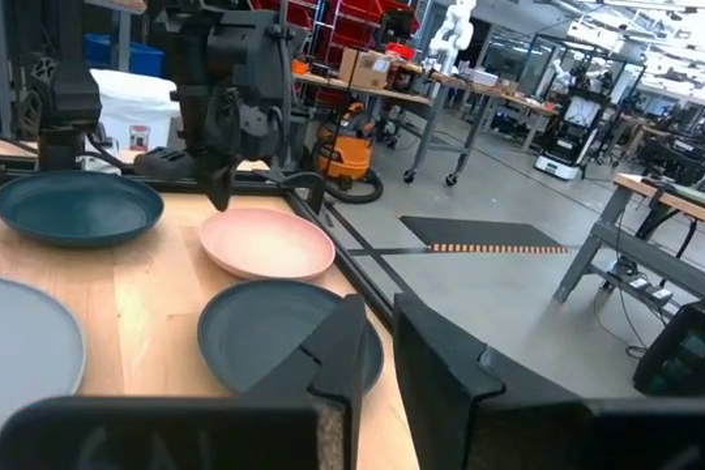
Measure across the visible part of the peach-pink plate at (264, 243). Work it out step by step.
Real size ≈ 18.8 cm
Edge pixels: (201, 242), (333, 245)
Size in pixels = √((333 − 201)² + (245 − 242)²) = 132 px
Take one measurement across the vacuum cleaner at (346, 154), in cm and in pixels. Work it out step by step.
Real size ≈ 48.2 cm
Edge pixels: (310, 159), (371, 151)
Size in pixels = √((371 − 310)² + (159 − 151)²) = 62 px
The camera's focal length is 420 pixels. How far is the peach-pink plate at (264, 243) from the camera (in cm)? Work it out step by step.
Depth = focal length × real size / size in pixels = 420 × 18.8 / 132 = 59.8 cm
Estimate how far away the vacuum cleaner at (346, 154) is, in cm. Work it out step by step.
Depth = focal length × real size / size in pixels = 420 × 48.2 / 62 = 326.5 cm
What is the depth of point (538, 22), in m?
5.31
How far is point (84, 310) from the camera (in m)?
0.42
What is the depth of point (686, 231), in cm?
251.9
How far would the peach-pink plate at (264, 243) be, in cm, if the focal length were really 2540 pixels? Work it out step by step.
Depth = focal length × real size / size in pixels = 2540 × 18.8 / 132 = 361.8 cm
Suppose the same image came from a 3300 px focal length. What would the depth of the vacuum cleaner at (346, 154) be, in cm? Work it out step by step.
Depth = focal length × real size / size in pixels = 3300 × 48.2 / 62 = 2565.5 cm
